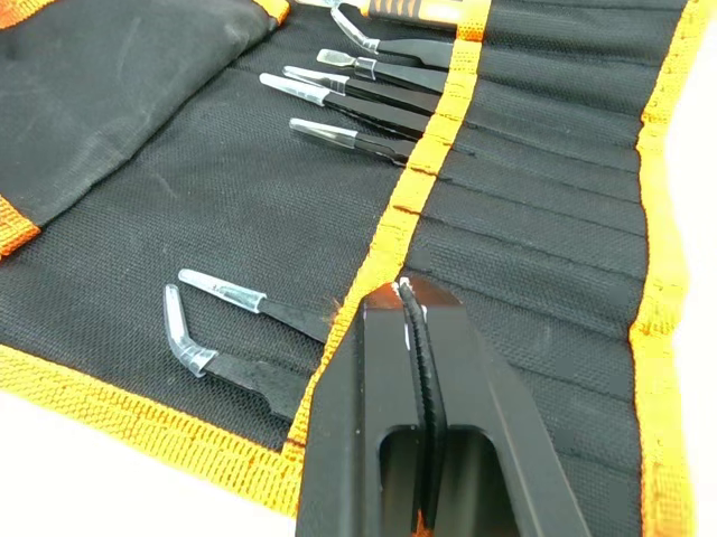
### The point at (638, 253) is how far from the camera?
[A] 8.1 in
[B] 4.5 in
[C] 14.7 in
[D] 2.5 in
[B] 4.5 in

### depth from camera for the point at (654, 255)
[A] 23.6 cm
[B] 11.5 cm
[B] 11.5 cm

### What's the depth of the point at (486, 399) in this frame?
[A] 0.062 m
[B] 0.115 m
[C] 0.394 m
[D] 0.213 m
[A] 0.062 m

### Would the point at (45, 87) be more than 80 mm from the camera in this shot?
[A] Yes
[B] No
[A] Yes

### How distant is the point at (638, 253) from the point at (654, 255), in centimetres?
0.4 cm

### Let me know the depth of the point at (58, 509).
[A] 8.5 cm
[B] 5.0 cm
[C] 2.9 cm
[A] 8.5 cm

